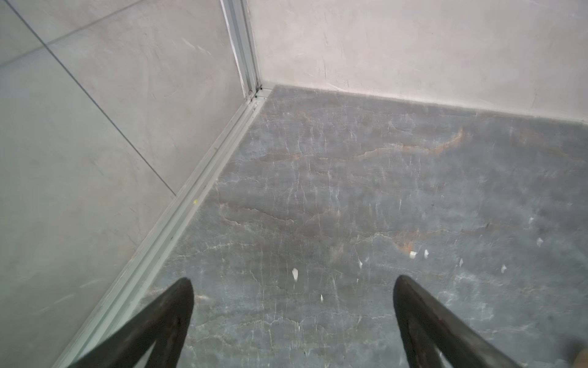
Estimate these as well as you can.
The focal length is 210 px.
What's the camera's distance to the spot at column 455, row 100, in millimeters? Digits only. 371
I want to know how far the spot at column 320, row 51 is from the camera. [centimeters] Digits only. 40.1
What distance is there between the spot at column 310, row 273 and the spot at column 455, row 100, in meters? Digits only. 0.384
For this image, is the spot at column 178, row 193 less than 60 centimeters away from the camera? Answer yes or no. yes
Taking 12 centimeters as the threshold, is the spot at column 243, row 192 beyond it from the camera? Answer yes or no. yes
